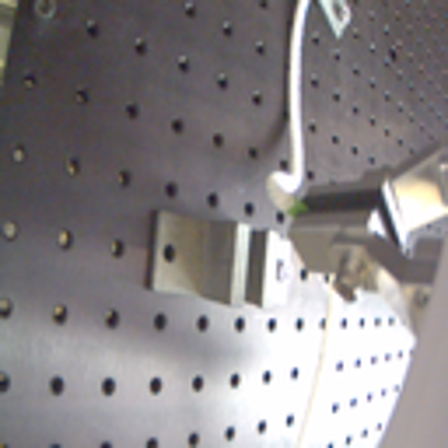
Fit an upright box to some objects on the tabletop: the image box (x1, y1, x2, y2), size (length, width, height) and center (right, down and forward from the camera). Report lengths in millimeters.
- silver metal bracket: [150, 210, 294, 308]; [91, 29, 29]; [10, 16, 185] mm

